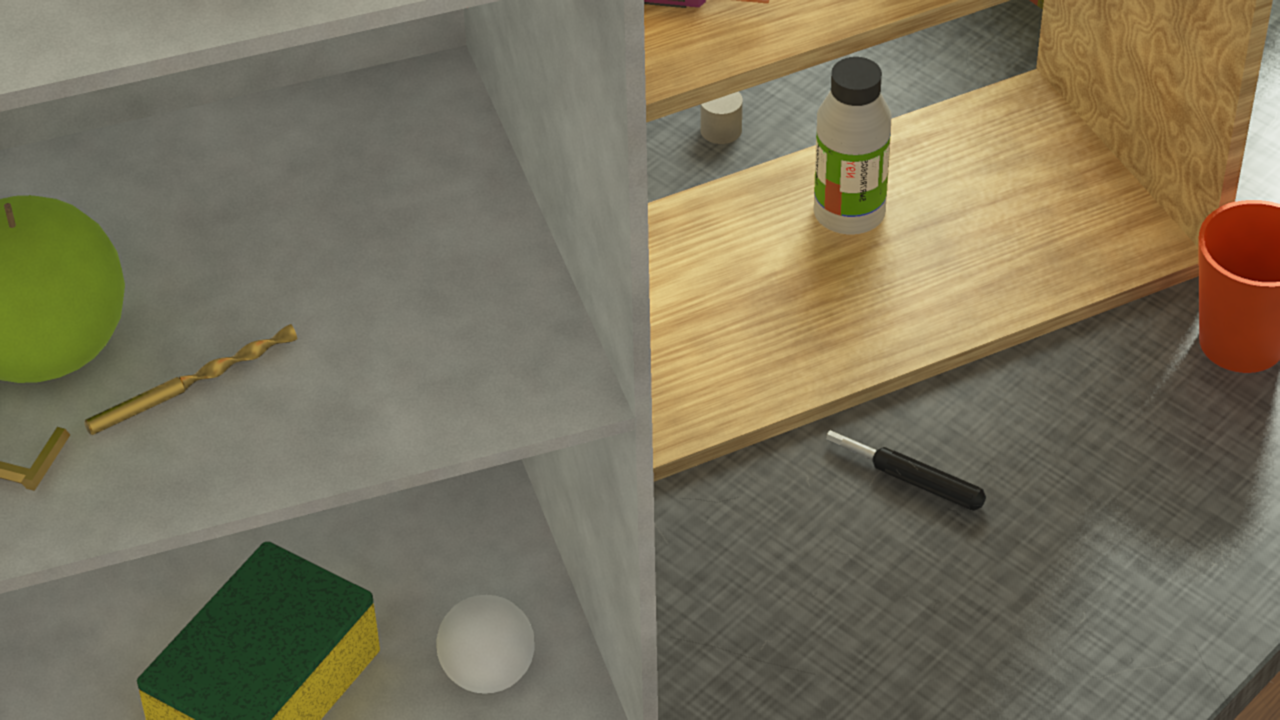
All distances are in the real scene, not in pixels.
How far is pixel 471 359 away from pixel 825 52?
1.411 ft

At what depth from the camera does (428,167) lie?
1149mm

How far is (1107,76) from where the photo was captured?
1.757m

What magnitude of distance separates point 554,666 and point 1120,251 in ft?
2.022

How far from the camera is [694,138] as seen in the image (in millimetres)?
1818

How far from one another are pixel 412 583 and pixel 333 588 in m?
0.062

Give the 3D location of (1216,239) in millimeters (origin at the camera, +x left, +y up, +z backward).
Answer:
(-339, 71, -1654)

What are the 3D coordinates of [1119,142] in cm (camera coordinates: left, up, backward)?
(-30.2, 13.7, -177.2)

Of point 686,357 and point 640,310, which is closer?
point 640,310

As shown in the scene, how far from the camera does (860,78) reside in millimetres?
1668

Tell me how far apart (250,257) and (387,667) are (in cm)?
22.4

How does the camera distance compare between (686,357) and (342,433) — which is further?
(686,357)

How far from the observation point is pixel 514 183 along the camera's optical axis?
114.2 cm

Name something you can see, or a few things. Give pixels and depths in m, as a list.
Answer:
- screwdriver (916, 473): 1.599 m

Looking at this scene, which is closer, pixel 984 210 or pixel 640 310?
pixel 640 310

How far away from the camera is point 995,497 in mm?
1603

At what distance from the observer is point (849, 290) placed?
5.588 feet

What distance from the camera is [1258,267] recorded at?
1.674 metres
